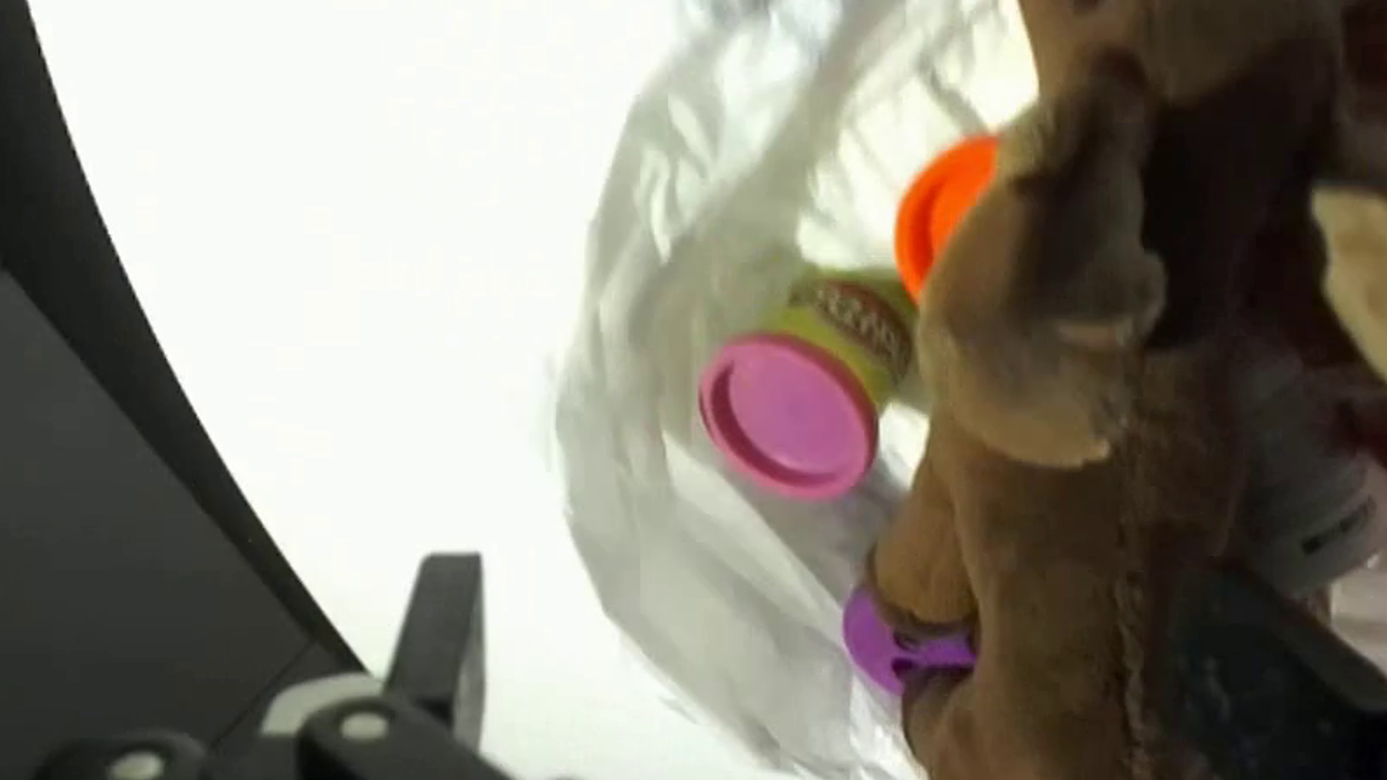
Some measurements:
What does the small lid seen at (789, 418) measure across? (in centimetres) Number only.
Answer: 5.0
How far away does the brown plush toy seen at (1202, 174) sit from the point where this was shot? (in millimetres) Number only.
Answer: 205
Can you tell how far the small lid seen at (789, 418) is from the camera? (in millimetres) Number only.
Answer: 347
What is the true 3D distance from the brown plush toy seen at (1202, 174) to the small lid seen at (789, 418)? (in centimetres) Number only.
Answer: 15.4
